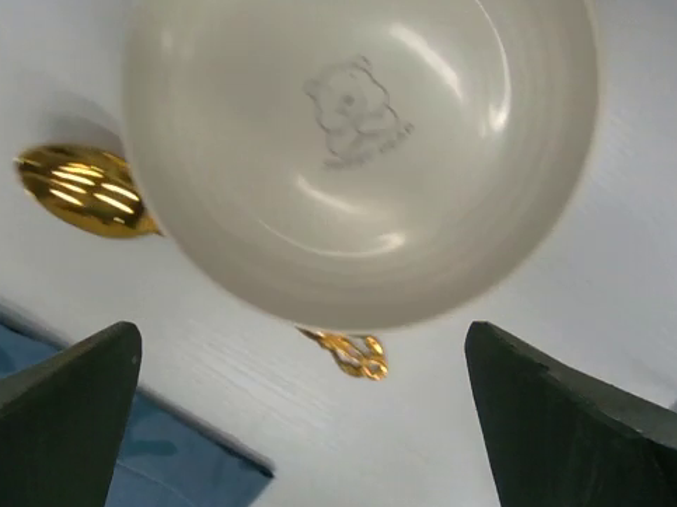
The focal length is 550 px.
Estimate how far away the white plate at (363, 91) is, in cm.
23.7
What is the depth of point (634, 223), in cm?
25.8
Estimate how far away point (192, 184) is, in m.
0.261
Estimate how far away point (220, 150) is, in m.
0.257
